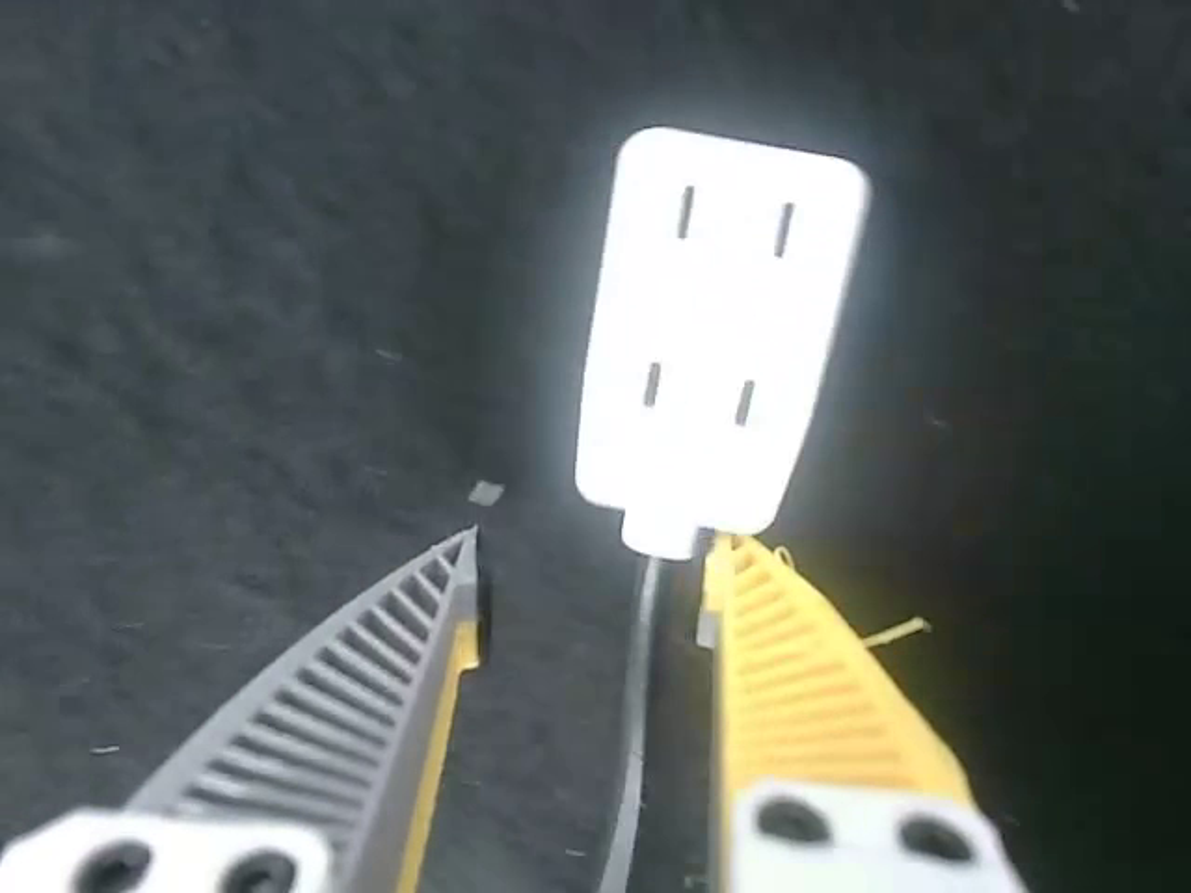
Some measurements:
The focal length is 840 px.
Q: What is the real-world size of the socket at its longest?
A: Approximately 5.6cm
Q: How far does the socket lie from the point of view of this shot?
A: Approximately 11.1cm
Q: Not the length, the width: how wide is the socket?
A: Approximately 3.2cm
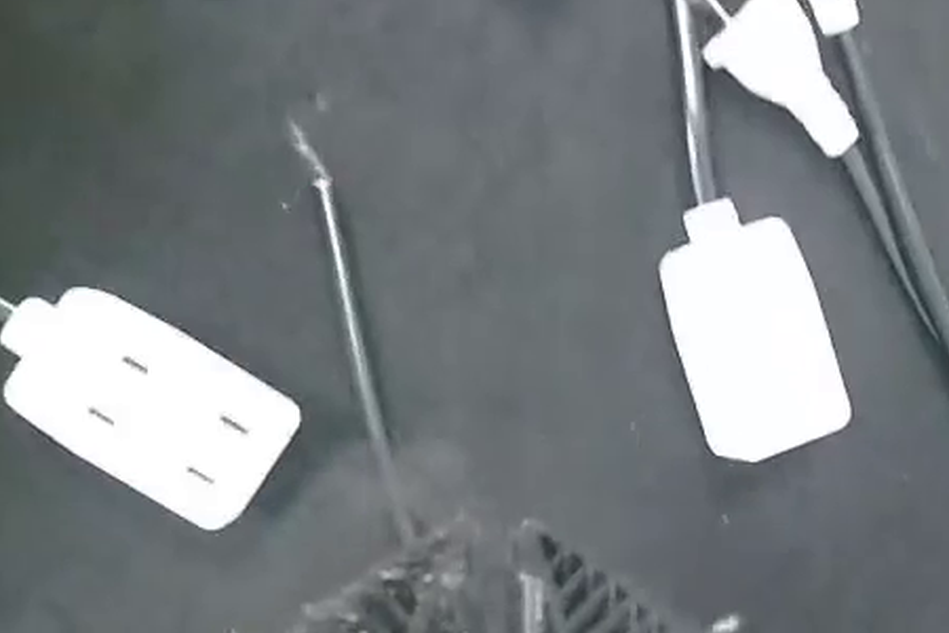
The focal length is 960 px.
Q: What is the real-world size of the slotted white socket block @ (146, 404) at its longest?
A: Approximately 6.0cm
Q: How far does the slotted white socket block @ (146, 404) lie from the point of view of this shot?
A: Approximately 18.9cm
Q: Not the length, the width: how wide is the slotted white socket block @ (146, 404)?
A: Approximately 3.1cm
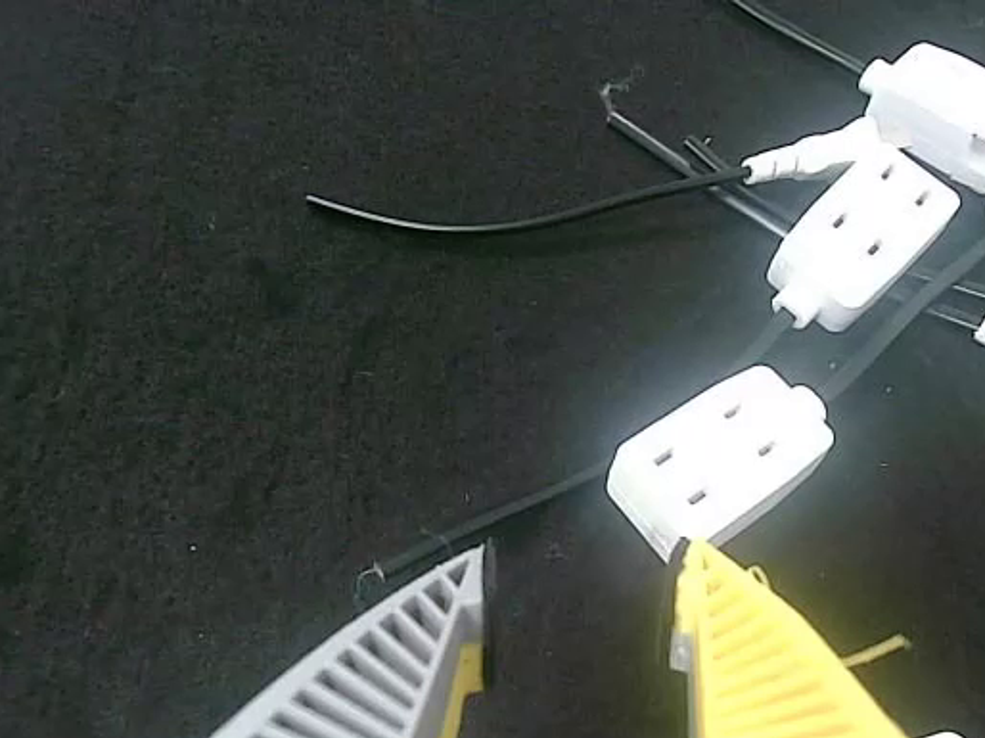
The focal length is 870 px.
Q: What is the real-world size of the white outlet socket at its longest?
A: Approximately 5.6cm
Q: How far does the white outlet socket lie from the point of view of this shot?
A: Approximately 19.9cm
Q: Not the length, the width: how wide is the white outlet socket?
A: Approximately 3.1cm
